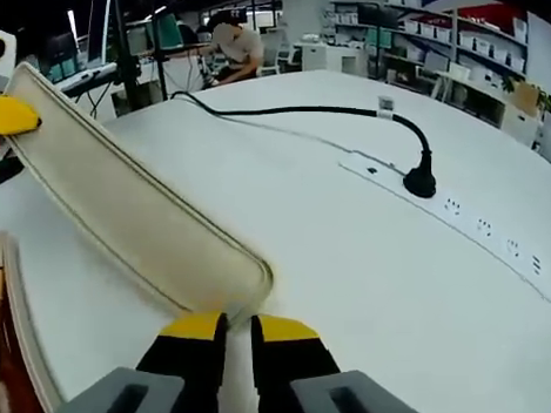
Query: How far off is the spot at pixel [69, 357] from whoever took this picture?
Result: Somewhere near 8.8cm.
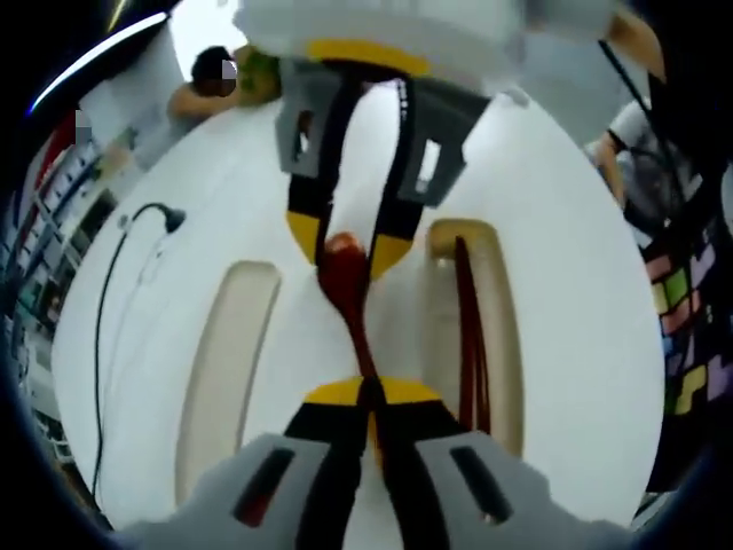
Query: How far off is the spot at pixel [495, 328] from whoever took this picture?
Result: Somewhere near 13.7cm.
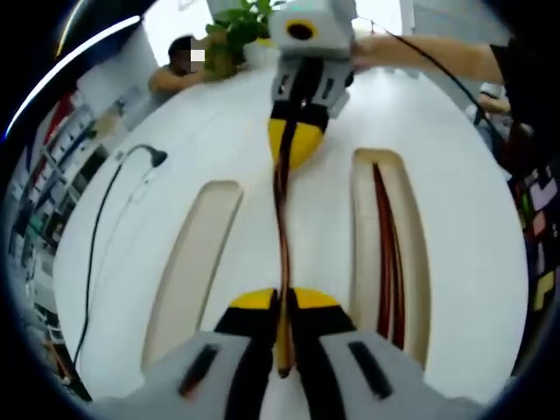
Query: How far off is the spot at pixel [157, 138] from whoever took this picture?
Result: Somewhere near 36.0cm.
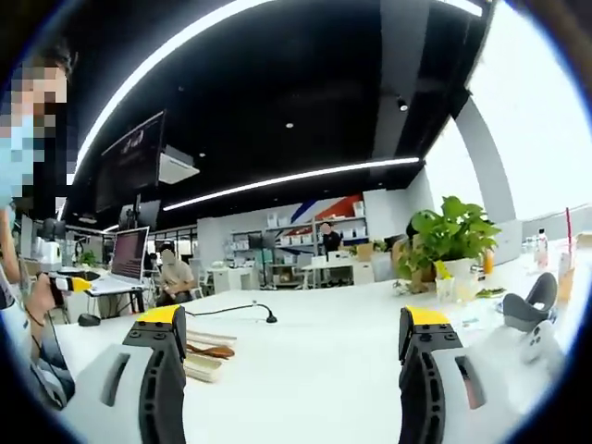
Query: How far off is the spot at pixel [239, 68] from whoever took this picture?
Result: Somewhere near 153.8cm.
